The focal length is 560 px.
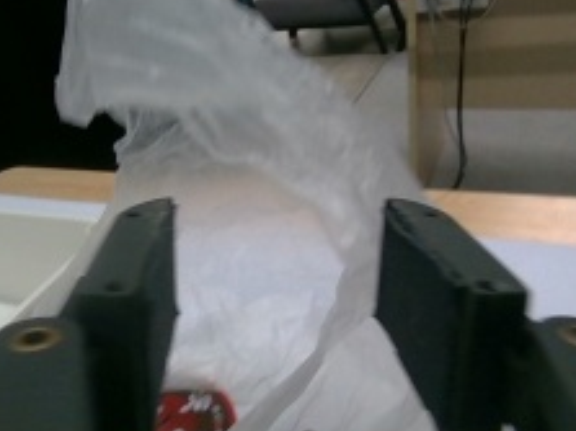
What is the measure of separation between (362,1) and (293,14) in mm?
374

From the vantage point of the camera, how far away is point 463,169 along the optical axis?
6.066ft

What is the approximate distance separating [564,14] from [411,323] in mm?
1486

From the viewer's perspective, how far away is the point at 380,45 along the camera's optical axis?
10.574 feet

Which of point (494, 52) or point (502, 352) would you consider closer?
point (502, 352)

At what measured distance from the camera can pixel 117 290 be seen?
2.89 inches

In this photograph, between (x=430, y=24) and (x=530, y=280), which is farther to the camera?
(x=430, y=24)

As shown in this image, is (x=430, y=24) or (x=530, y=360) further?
(x=430, y=24)

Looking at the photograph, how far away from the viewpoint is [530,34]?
54.88 inches

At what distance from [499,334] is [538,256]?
36.4 centimetres

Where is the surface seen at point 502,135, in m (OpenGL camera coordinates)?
(0.785, 0.294, -2.134)

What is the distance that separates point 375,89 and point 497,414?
2.735 meters

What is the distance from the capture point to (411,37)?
148.9 centimetres

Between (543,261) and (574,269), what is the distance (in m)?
0.020

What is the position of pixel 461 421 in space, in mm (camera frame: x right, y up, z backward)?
(24, -29, -80)

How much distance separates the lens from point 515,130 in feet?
7.085

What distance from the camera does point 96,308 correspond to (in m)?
0.072

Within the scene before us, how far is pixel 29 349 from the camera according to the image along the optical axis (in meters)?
0.065

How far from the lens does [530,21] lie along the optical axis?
1.380 metres

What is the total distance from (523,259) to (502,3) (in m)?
1.155

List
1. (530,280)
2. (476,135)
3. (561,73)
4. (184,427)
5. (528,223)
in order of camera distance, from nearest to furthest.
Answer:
(184,427), (530,280), (528,223), (561,73), (476,135)

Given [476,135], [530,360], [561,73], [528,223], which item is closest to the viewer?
[530,360]

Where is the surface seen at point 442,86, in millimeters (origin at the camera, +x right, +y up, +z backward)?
(409, 343, -1534)
